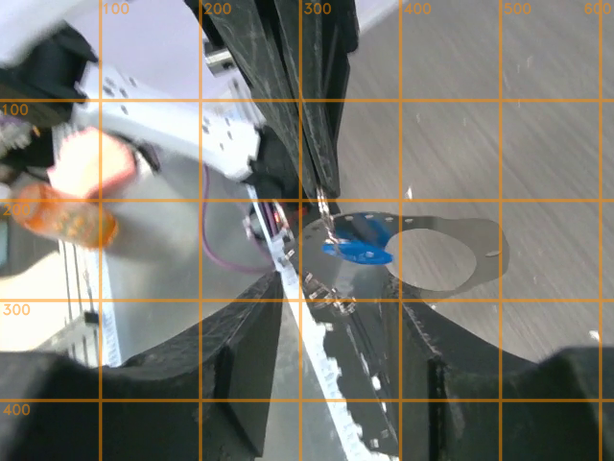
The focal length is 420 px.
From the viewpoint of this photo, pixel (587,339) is 42.0 cm away.
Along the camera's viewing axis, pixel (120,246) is 83.7 cm out.
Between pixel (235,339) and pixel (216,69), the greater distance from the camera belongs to pixel (216,69).
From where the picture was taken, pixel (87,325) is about 78.4 cm away.
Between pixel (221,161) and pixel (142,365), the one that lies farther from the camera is pixel (221,161).
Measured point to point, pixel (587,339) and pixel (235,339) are 46.7 cm apart.
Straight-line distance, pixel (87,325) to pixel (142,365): 81.4 cm.
